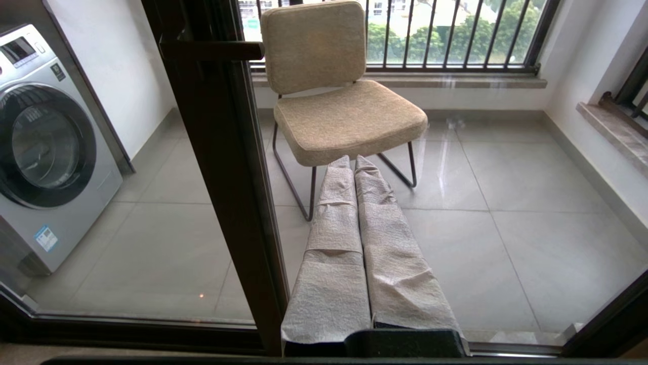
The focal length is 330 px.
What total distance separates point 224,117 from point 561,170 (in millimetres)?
1771

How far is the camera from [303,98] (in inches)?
60.41

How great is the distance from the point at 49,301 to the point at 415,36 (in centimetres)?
202.4

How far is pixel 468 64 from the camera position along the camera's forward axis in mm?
1868

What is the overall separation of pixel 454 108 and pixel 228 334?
1.689 metres

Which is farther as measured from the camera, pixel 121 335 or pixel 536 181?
pixel 536 181

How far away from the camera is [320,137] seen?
4.149ft

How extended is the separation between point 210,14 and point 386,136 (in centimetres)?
98.7

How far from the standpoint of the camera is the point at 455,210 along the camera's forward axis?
148.3 cm

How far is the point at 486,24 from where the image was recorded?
173.1 centimetres

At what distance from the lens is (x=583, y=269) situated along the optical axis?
1258 millimetres

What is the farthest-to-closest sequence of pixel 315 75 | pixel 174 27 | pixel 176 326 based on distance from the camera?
pixel 315 75 → pixel 176 326 → pixel 174 27

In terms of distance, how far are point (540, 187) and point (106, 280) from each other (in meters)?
1.920

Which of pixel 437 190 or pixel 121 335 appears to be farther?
pixel 437 190

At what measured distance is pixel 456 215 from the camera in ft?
4.788

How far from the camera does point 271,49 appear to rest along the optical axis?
1402 millimetres

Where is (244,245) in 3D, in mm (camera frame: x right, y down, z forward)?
(-159, 103, 635)

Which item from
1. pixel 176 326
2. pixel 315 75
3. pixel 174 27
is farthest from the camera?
pixel 315 75

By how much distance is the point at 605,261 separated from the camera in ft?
4.197

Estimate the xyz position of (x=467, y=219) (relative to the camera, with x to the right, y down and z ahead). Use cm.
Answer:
(60.6, 12.3, 143.9)

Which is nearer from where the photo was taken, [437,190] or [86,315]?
[86,315]

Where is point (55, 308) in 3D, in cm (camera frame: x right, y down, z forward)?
(-98.0, 41.8, 118.0)

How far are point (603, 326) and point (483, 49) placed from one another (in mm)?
1513
